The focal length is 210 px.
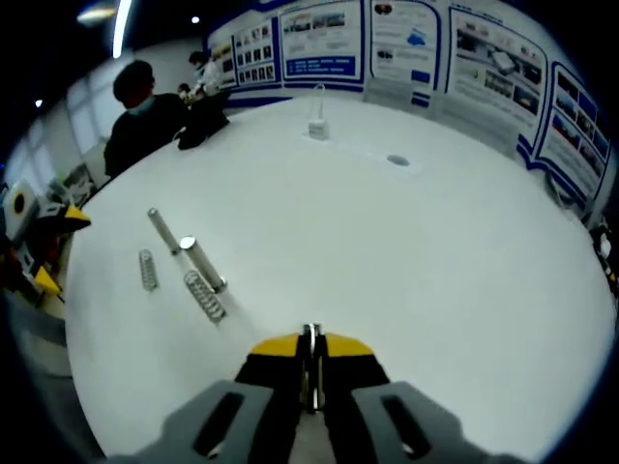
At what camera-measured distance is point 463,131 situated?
0.57m

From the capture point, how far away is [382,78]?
1.31m

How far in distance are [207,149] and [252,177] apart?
0.762 feet

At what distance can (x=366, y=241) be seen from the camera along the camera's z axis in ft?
0.63

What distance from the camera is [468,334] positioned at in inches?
4.63

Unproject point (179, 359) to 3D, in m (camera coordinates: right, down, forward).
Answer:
(-0.104, 0.093, 0.113)

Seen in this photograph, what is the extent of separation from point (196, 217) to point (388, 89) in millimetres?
1860

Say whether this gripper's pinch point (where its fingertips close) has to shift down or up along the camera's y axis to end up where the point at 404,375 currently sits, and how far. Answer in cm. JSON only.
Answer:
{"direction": "down", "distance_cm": 3.2}

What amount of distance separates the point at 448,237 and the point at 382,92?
1798 mm

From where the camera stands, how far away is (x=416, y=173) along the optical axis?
0.944 ft

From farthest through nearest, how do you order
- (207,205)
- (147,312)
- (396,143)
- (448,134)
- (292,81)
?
1. (292,81)
2. (448,134)
3. (396,143)
4. (207,205)
5. (147,312)

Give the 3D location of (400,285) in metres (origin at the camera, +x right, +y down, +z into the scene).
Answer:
(0.074, 0.039, 0.156)

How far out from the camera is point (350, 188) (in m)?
0.26

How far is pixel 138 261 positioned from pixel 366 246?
0.858ft

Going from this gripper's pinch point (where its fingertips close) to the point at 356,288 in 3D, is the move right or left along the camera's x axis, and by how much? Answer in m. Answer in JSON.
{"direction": "right", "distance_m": 0.031}

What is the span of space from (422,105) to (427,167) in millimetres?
1731

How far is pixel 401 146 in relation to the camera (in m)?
0.37

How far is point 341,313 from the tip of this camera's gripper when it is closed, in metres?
0.03

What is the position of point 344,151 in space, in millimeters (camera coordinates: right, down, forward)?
(57, -158, 338)

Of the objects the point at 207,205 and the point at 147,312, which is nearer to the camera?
the point at 147,312

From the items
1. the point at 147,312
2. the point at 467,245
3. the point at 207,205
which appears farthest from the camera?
the point at 207,205

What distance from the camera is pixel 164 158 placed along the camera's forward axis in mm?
417

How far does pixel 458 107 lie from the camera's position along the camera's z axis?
528 millimetres

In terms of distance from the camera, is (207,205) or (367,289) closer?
(367,289)

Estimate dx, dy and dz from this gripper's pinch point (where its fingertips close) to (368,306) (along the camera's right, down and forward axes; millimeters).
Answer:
(39, -10, 20)

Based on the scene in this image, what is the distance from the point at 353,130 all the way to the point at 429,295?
1.388ft

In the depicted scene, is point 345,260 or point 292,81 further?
point 292,81
